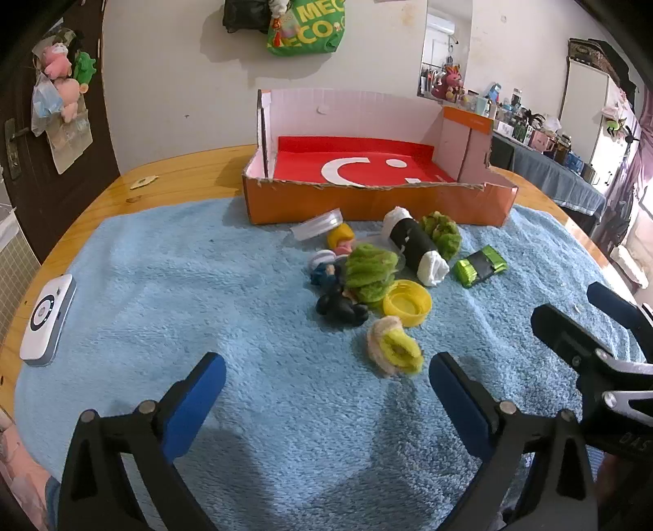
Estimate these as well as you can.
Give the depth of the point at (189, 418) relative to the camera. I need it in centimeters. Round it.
It's 7 centimeters away.

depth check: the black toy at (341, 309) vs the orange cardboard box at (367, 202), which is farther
The orange cardboard box is more distant.

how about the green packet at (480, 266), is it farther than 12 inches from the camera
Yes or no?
No.

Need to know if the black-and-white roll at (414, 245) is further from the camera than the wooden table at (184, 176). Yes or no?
No.

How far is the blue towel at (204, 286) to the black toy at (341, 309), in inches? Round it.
Approximately 4 inches.

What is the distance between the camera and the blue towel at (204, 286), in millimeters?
Close to 160 millimeters.

